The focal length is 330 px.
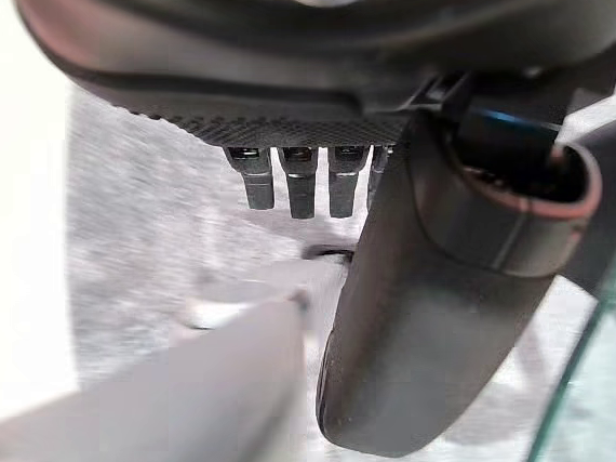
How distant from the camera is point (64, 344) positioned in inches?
22.96

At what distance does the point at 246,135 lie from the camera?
3.61 inches

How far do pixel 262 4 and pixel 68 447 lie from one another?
6.30 inches

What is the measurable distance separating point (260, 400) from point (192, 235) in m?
0.460

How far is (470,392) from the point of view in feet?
0.217

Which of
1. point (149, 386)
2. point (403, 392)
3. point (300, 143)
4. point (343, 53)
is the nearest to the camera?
point (343, 53)

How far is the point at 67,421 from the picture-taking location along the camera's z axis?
130 millimetres

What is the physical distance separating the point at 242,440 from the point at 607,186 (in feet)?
1.009

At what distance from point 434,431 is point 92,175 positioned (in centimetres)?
65.1

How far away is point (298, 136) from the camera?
3.63 inches

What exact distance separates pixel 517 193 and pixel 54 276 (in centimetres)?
71.8

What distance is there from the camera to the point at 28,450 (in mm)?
120

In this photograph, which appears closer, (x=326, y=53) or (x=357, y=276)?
(x=326, y=53)

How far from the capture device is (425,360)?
6.2cm

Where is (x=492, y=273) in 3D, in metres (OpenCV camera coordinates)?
(0.029, 0.007, 0.050)

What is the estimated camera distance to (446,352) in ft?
0.197

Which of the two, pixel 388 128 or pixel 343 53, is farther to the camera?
pixel 388 128

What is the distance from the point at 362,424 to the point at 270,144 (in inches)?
3.22

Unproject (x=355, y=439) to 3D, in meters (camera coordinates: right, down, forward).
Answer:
(0.013, 0.057, 0.087)

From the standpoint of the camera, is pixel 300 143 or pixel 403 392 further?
pixel 300 143

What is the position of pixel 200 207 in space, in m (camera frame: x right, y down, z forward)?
(-0.182, -0.037, 0.564)

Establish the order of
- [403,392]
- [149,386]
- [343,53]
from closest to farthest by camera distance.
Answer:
1. [343,53]
2. [403,392]
3. [149,386]

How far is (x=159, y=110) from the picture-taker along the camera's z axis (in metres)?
0.066
